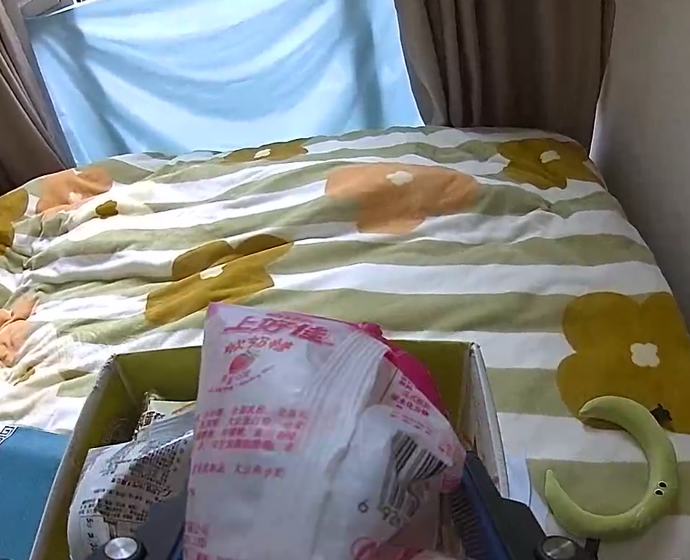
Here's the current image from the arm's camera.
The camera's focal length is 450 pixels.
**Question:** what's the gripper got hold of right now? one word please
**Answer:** packet

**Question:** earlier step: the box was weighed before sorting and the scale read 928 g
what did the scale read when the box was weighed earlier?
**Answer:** 928 g

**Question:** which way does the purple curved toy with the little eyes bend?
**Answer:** the curved toy with little eyes is green, not purple.

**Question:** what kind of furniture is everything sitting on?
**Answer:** a bed with a quilt

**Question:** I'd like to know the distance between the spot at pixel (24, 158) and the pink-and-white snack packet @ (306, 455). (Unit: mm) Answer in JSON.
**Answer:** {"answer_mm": 1629}

